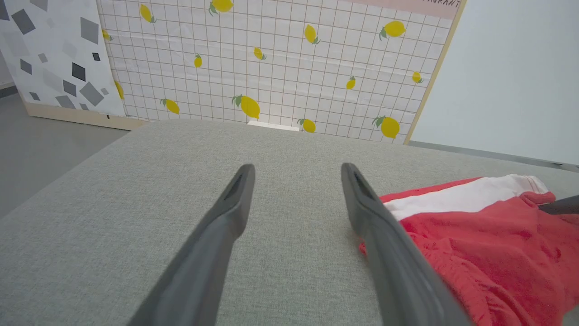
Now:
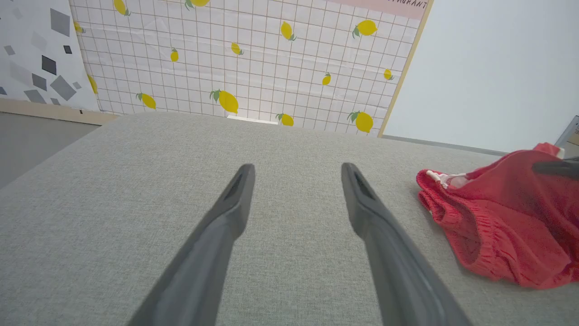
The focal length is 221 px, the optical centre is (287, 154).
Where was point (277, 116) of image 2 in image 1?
[299, 121]
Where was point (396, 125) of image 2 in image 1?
[427, 131]
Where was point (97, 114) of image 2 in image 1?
[123, 119]
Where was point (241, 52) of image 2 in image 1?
[264, 57]
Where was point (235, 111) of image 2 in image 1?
[256, 116]
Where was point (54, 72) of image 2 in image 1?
[83, 79]
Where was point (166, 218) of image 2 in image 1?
hidden
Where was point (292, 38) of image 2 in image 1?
[316, 41]
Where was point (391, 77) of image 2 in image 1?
[421, 80]
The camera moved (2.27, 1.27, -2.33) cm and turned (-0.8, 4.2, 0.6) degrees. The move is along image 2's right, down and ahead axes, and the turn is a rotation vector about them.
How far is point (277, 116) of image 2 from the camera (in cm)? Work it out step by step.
Match in image 1: (299, 121)
Lens distortion: small
With the camera's turn undone = (299, 121) rotated by (0.8, -4.2, -0.6) degrees = (282, 118)
Shift in x = 282 − 277 = 5 px, too small to triangulate
Depth by eye ≈ 96.2 cm
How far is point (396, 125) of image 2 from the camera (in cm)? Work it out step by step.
Match in image 1: (427, 131)
Lens distortion: small
With the camera's turn undone = (427, 131) rotated by (0.8, -4.2, -0.6) degrees = (405, 128)
Shift in x = 405 − 396 = 9 px, too small to triangulate
Depth by eye ≈ 111.8 cm
